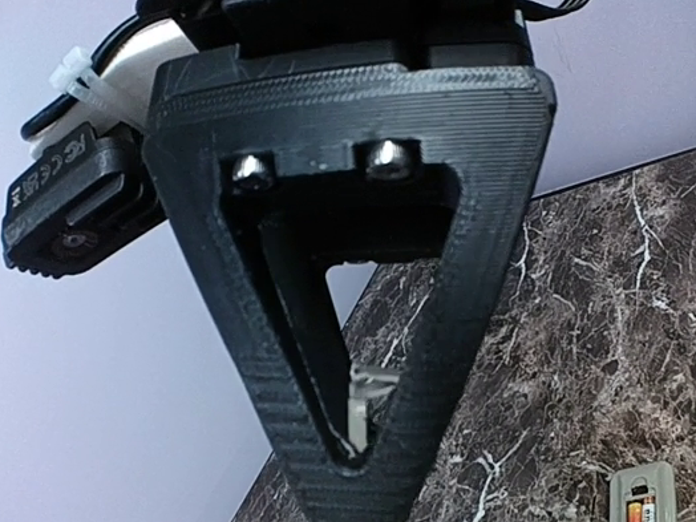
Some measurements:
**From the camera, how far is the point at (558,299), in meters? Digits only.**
0.46

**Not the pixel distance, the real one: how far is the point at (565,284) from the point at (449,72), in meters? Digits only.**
0.47

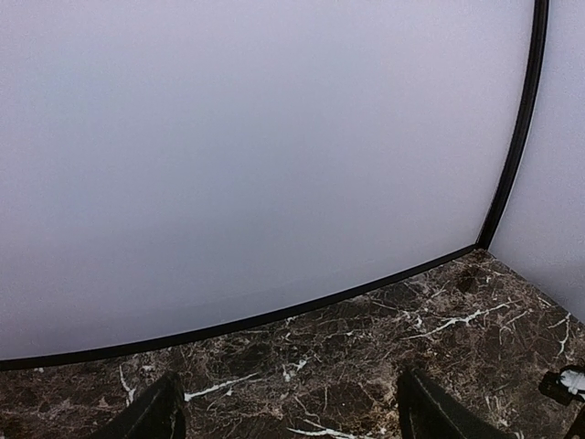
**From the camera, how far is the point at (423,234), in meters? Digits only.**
0.61

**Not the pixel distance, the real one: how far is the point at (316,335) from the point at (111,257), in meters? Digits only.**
0.30

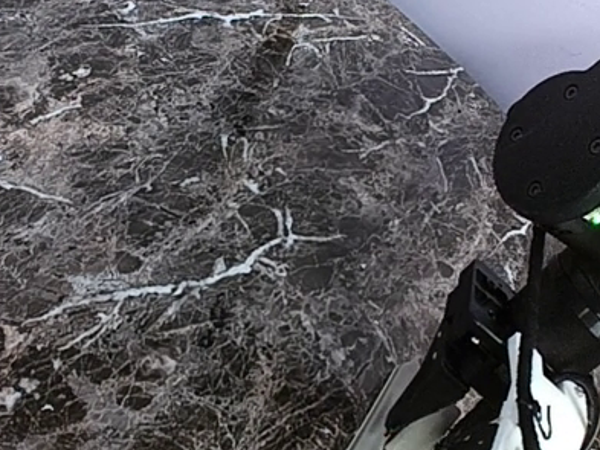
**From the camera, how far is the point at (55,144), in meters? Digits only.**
0.33

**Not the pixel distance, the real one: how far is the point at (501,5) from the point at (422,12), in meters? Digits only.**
0.12

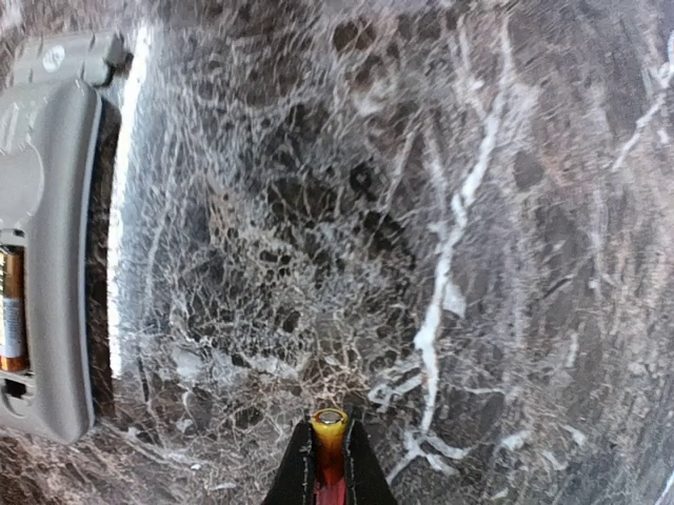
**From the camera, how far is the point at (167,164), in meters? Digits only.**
0.11

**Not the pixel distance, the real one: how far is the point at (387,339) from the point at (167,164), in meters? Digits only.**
0.10

